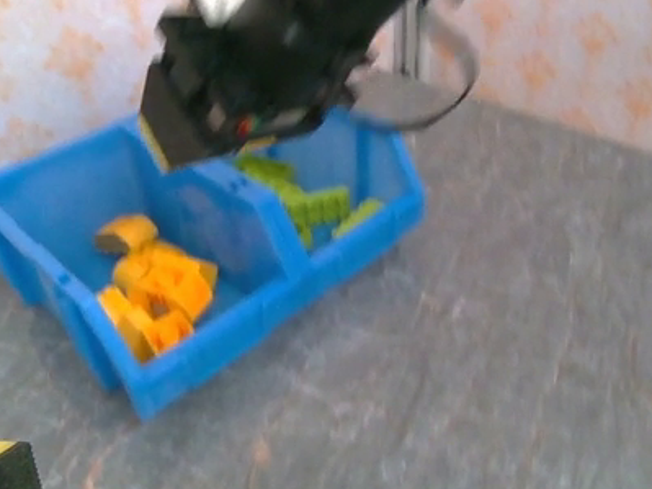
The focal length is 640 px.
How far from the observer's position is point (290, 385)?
48.6 cm

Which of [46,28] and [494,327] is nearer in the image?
[494,327]

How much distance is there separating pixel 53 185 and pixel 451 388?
377 millimetres

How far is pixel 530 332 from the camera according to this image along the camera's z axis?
0.514m

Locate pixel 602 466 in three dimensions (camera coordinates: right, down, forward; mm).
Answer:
(182, 147, 419)

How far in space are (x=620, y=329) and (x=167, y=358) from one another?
13.90 inches

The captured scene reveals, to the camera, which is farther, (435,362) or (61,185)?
(61,185)

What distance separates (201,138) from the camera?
32.6cm

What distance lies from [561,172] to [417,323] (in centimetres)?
28.6

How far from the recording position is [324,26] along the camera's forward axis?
0.280 m

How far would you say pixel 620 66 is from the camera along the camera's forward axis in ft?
2.477

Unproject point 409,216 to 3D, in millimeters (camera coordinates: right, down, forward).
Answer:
(76, -25, 580)

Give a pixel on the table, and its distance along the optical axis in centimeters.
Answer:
(562, 336), 51.1 centimeters

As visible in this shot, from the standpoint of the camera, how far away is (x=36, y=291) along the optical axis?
55.7 cm

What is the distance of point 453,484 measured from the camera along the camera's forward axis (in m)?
0.414

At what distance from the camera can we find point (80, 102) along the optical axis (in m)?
0.625

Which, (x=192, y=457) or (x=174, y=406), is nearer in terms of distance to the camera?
(x=192, y=457)

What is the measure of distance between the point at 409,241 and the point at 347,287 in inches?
3.43
